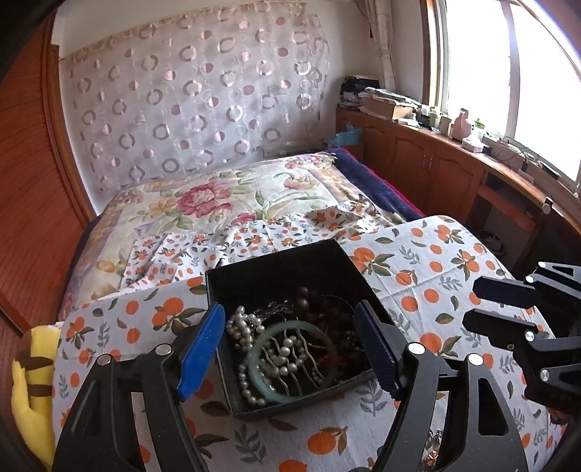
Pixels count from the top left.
Looking through the camera, point (361,88) is about 152 cm away.
How much farther point (129,196) is than point (398,304) from the camera: 76 cm.
Of point (281,277) and point (436,91), the one sitting further away is point (436,91).
A string stretched from point (398,304) to point (281,277) would measure 13 cm.
The distance between the camera and point (295,348) comes out to 18 cm.
The direct distance between point (436,91) and point (361,88) works out to 67 cm.
